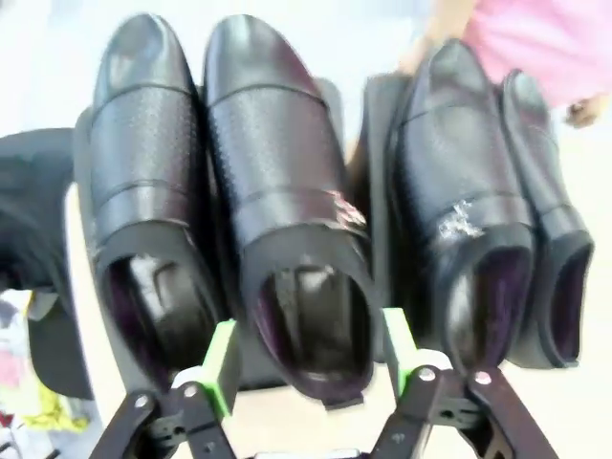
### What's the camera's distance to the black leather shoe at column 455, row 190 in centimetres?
It's about 21.3 cm away.

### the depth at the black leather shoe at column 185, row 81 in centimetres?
Roughly 19.7 cm from the viewpoint.

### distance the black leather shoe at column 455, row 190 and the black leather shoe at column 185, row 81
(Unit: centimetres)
I get 18.8 cm.

